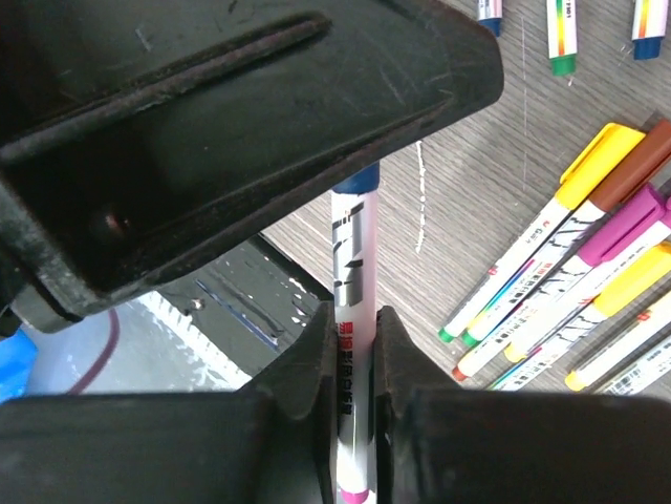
Which one is closer to the lens, the point at <159, 97> or the point at <645, 259>, in this image? -> point at <159, 97>
Give the depth of the point at <648, 332> relative to the camera. [centimetres] -> 19.8
Tell me whether the point at <666, 357> is closer to the camera than the point at <102, 66>. Answer yes or no. -> No
Which is at less depth: the point at <234, 156> or the point at <558, 133>? -> point at <234, 156>
What is the Euclidean distance between the point at <159, 97> and the point at <558, 133> in centimetres? -> 18.7
Distance of the point at <666, 357> relative to the point at <102, 66> in centimetres? -> 23.8
